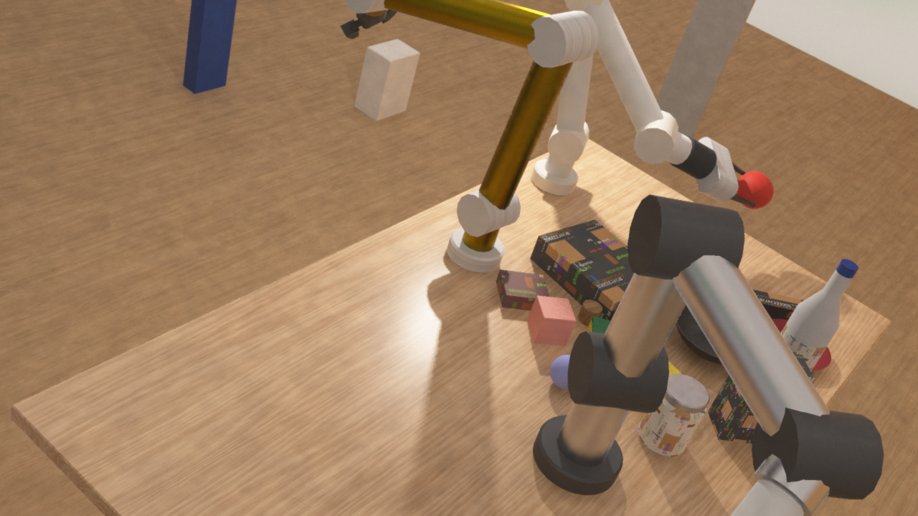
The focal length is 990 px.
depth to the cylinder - 1.79 m.
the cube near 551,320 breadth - 0.08 m.
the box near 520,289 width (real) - 0.09 m.
